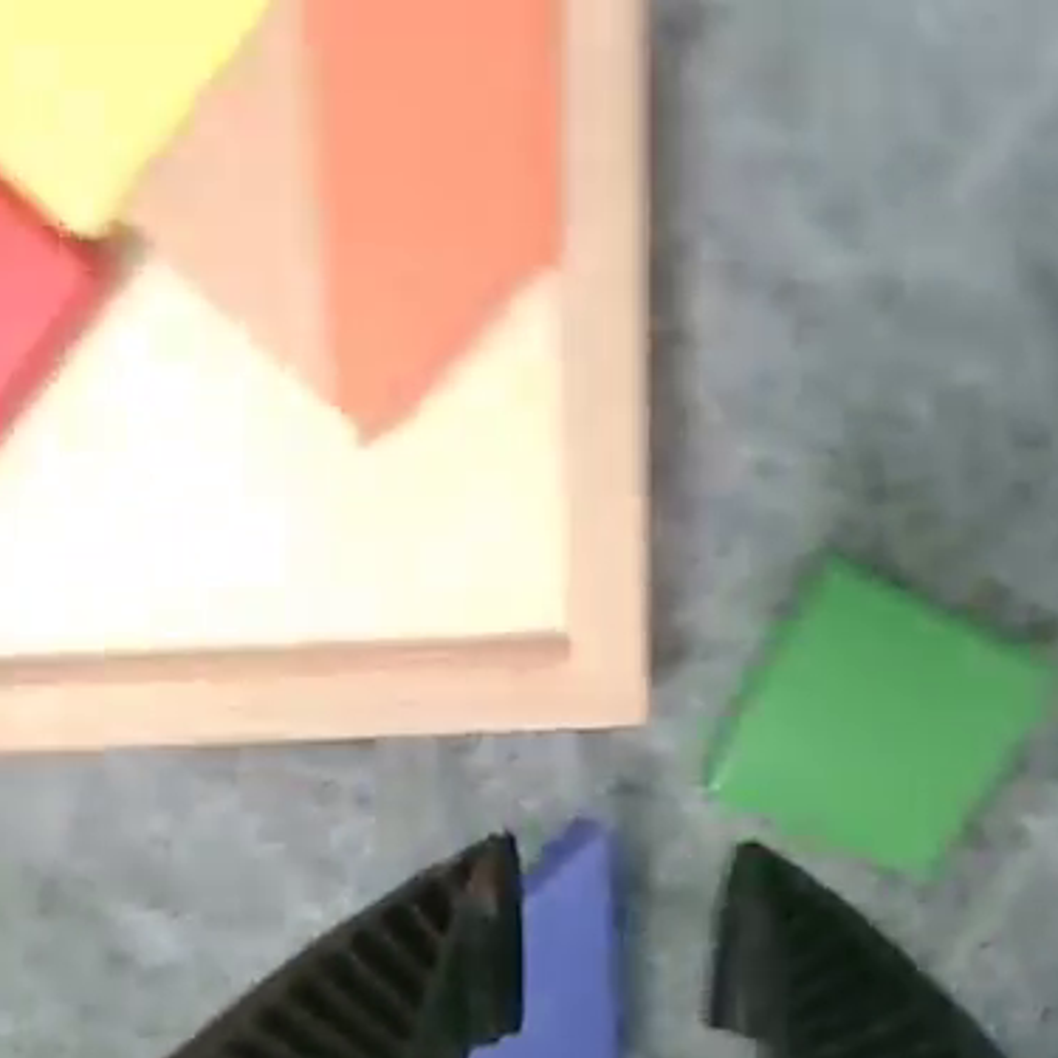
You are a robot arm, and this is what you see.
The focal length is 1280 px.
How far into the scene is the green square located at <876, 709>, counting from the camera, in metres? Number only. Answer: 0.165
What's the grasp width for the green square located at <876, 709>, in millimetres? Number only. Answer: 36
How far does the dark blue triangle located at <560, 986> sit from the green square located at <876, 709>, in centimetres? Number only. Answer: 5.9
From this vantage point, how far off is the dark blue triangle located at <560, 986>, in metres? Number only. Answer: 0.181
